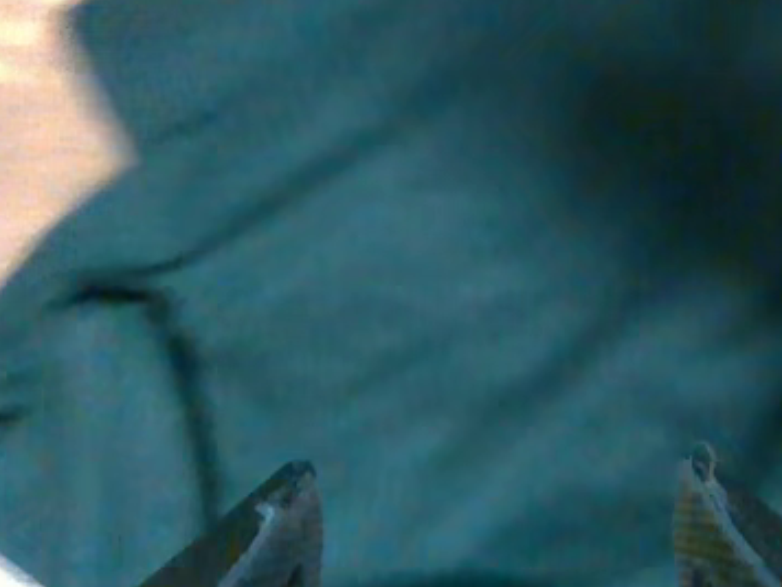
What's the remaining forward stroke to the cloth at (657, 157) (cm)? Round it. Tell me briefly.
Around 18 centimetres to go.
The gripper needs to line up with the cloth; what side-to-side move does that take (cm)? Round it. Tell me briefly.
6 centimetres to the right or so.
